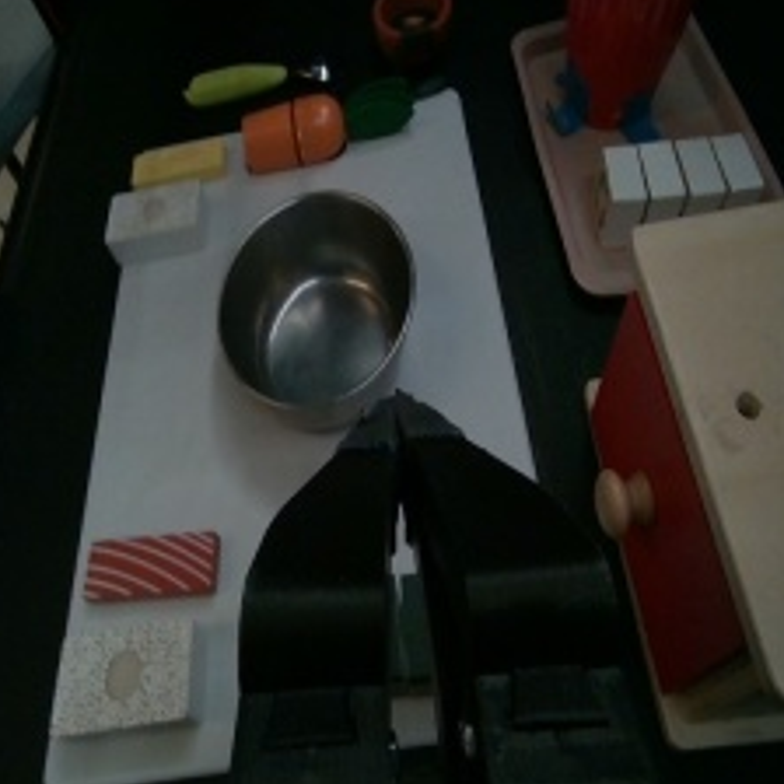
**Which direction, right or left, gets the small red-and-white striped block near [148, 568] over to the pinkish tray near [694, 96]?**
right

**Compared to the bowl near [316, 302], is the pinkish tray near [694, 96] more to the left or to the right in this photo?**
right

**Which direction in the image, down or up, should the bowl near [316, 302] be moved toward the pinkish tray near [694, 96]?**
up

